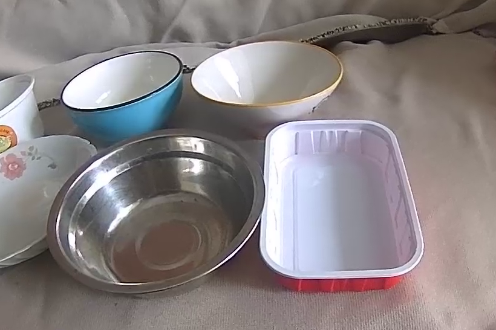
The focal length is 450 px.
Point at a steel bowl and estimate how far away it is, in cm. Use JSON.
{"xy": [161, 208], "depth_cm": 41.1}
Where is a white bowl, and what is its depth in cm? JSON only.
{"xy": [265, 85], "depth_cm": 49.7}
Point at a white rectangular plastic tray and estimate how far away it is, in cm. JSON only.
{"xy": [339, 226], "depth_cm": 37.0}
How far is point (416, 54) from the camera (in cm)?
57.9
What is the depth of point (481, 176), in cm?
38.5
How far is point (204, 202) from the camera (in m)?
0.400
